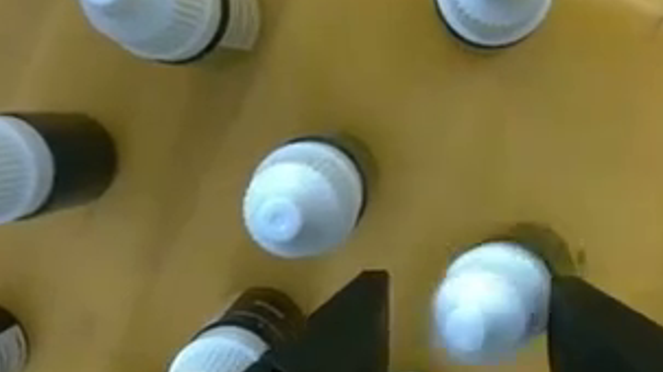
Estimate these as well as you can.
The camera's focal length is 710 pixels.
Operator: Which direction, right or left from the camera's perspective, does the white nozzle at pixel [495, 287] travel if someone pushes it directly toward the small bottle at pixel [1, 169]?
Robot: Left.
Operator: If a marble started at the white nozzle and rolled straight toward the left edge of the photo, would it cross the photo's centre line?
Robot: Yes.
Operator: Sliding a ruler held flat across the picture from its top edge downward, which of the whitish ribbed cap at pixel [303, 206] or the white nozzle does the ruler reach first?
Robot: The whitish ribbed cap.
Operator: In a NumPy image array indexed as img[row, col] with row 0 at the top, is the row index of the whitish ribbed cap at pixel [303, 206] smaller than that of the white nozzle?
Robot: Yes.
Operator: Numbering them 1 and 2 from the right in this photo, which gets number 1, the whitish ribbed cap at pixel [303, 206] or the small bottle at pixel [1, 169]?
Robot: The whitish ribbed cap.
